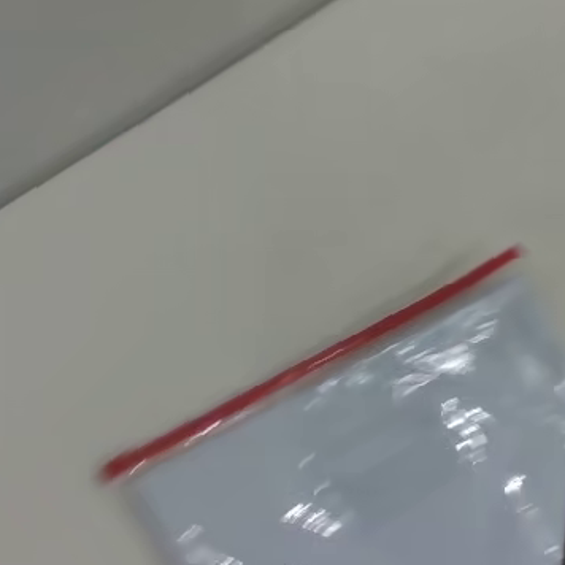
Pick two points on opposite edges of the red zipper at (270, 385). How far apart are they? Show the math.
Real size ~ 32.0 cm
Edge pixels: (101, 475), (519, 254)
Apparent size = sqrt((519 - 101)**2 + (475 - 254)**2) = 473 px
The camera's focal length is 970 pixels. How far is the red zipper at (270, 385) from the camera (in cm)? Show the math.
Depth = focal length * real size / apparent size = 970 * 32.0 / 473 = 65.6 cm
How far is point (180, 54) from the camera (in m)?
0.654
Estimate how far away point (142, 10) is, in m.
0.589
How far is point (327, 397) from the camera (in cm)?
62.7
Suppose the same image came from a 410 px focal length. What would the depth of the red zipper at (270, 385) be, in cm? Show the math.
Depth = focal length * real size / apparent size = 410 * 32.0 / 473 = 27.7 cm
